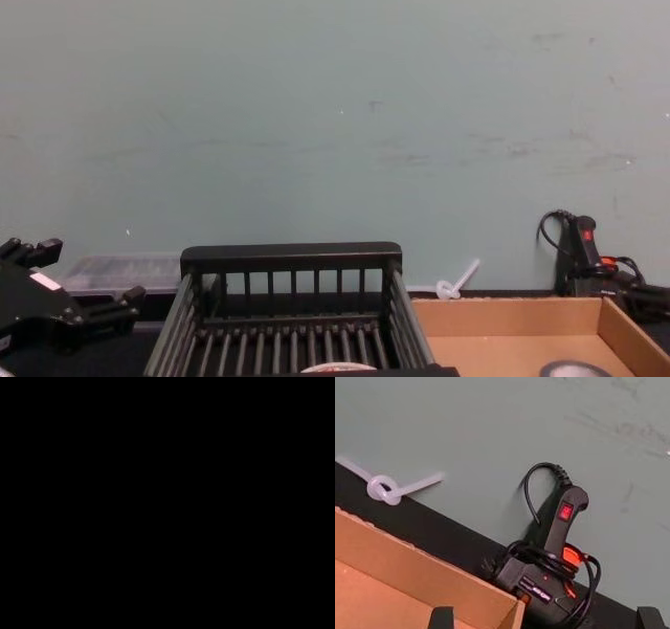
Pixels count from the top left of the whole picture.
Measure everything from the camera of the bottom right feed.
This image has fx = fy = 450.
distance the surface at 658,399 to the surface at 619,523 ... 4.4 in.
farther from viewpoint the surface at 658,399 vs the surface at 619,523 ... The surface at 619,523.
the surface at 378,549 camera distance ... 12.5 in.
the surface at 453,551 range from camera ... 15.3 in.
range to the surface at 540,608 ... 13.3 in.
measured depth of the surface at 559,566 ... 13.4 in.
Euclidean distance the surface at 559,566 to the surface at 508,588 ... 1.6 in.
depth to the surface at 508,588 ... 13.1 in.
